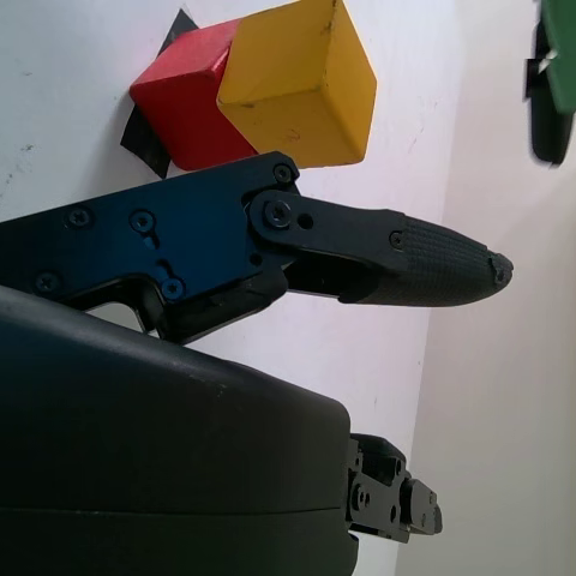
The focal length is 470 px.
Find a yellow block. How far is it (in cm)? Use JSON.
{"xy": [298, 87], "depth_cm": 17.2}
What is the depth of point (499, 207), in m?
0.79
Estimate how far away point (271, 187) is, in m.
0.10
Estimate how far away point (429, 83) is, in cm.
68.5
